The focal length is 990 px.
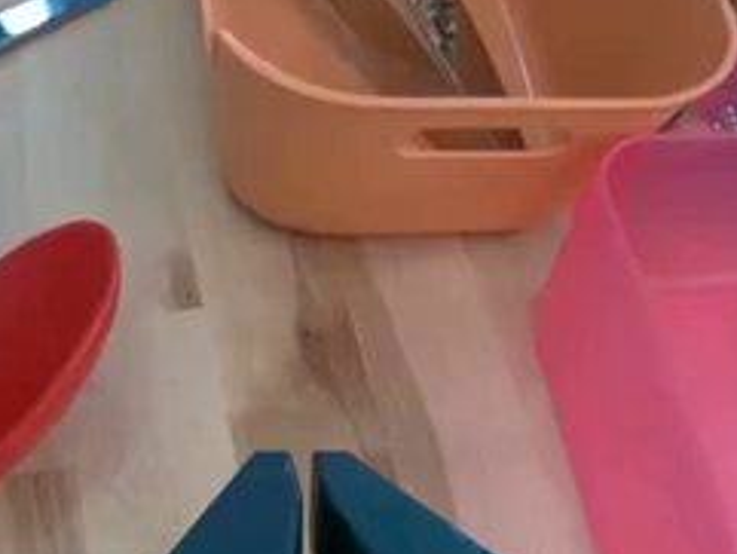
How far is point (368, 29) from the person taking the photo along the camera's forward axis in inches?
13.61

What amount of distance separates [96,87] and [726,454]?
0.230 meters

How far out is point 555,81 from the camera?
0.359 meters

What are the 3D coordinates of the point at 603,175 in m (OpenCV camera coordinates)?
(0.060, -0.026, 0.271)

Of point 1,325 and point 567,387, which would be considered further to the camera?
point 567,387

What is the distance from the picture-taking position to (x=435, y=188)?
0.291 metres

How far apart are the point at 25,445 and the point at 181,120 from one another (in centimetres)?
14.7

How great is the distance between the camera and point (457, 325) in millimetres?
315

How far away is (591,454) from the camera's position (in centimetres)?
28.7

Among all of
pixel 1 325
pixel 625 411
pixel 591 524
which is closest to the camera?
pixel 1 325

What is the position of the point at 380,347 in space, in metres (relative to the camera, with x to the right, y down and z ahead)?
(0.003, 0.021, 0.304)

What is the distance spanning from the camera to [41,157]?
0.309m

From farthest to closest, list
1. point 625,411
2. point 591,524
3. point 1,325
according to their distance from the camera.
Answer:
point 591,524, point 625,411, point 1,325

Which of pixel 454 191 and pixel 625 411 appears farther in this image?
pixel 454 191

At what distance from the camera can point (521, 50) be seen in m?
0.374

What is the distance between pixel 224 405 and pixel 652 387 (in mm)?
113

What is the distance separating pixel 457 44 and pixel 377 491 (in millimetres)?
267

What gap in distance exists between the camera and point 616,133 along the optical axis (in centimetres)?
27.4

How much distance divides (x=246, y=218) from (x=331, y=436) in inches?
3.02

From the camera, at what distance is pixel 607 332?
0.273 meters

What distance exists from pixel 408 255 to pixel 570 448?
7.7 centimetres

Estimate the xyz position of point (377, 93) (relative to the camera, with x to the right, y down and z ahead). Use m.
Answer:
(0.002, -0.062, 0.350)

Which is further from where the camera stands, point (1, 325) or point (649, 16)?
point (649, 16)
